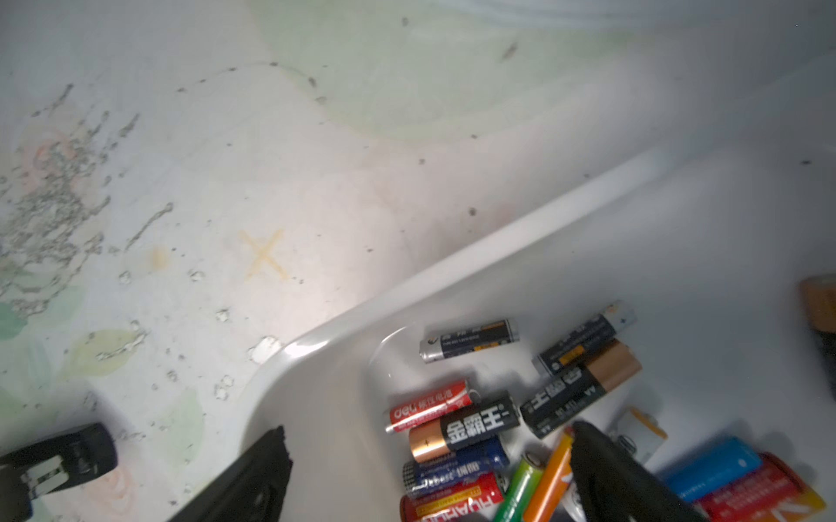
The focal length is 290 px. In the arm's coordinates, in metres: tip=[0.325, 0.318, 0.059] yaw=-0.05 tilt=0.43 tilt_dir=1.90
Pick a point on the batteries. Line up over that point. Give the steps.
Batteries: pixel (462, 429)
Going straight down, the gripper lands at: (437, 377)
Offset right in the picture ≈ 0.012 m
Offset up in the picture ≈ -0.016 m
Picture right, in the arm's axes = (cos(yaw), sin(yaw)) = (cos(-0.05), sin(-0.05)) = (0.999, -0.050)
Picture up, in the arm's axes = (-sin(yaw), cos(yaw)) = (0.050, 0.999)
Move = offset right × picture right + offset up × picture up = 0.012 × (0.999, -0.050) + (-0.016) × (0.050, 0.999) = (0.011, -0.017) m
New position = tip + move = (0.325, 0.318) + (0.011, -0.017) = (0.336, 0.301) m
Distance to move = √(0.011² + (-0.017)²) = 0.02025 m
Lined up before the move (within 0.02 m)? 0.02025 ≥ 0.02, so no
